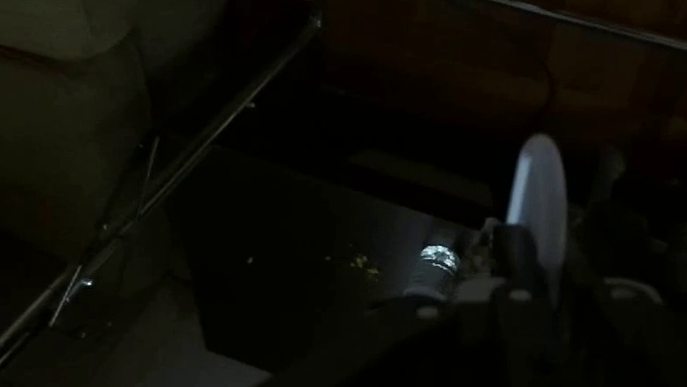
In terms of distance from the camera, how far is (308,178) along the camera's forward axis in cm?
90.9

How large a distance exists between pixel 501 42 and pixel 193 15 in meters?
0.495

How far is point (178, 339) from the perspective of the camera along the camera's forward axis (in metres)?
1.489

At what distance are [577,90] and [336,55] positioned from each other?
43.8cm

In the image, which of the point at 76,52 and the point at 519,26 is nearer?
the point at 76,52

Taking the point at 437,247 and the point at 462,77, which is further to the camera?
the point at 462,77

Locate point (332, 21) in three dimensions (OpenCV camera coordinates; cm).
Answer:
(-1.6, -30.4, 117.4)

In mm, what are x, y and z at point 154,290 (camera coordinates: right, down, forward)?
(-385, 203, 1398)

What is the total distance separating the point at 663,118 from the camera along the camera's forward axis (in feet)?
3.362

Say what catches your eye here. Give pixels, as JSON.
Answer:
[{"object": "hanger", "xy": [540, 194]}]

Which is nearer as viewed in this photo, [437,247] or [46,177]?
[437,247]

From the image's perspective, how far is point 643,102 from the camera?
1.021m

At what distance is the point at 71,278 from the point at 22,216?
508 millimetres

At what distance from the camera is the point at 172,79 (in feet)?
3.539

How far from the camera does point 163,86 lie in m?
1.059

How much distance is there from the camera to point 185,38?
42.28 inches

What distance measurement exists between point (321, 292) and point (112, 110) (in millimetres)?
407

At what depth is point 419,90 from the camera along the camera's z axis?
1.186 meters
